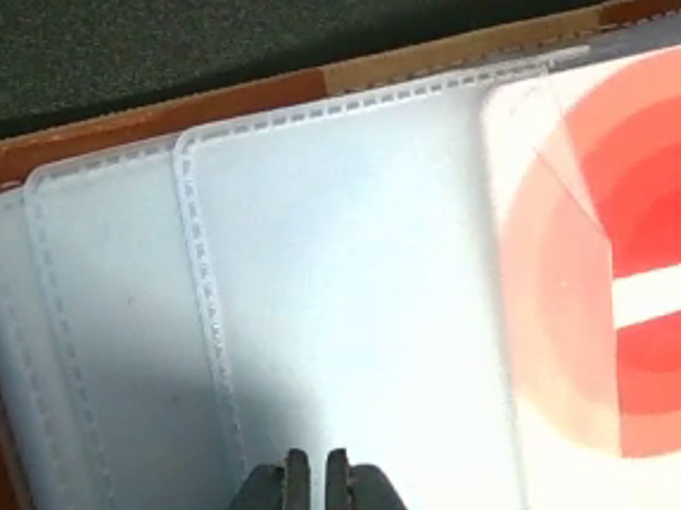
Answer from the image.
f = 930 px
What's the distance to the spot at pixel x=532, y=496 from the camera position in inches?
About 4.8 in.
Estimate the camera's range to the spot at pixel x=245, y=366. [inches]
About 3.8 in.
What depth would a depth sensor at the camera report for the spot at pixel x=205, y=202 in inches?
About 3.6 in.
